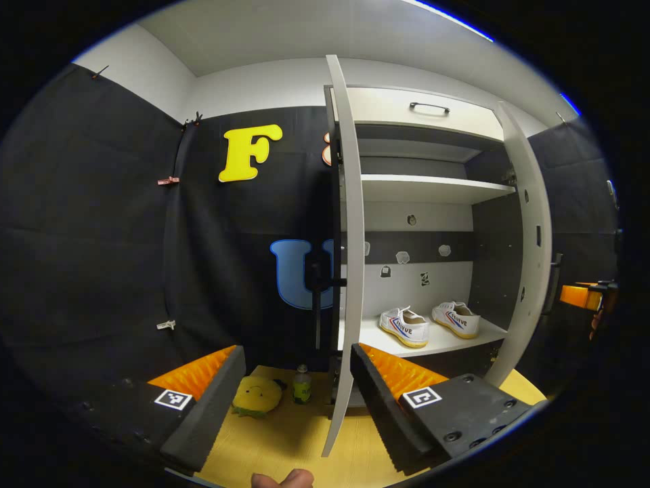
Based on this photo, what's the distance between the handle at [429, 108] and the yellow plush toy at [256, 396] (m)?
About 1.093 m.
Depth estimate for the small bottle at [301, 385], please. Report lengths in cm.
About 57.8 cm.
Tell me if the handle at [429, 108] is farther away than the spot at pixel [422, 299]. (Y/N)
N.
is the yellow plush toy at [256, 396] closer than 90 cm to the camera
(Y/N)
Y.
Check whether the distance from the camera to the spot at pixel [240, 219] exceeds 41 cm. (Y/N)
Y.
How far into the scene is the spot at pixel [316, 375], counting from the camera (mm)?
About 749 mm.
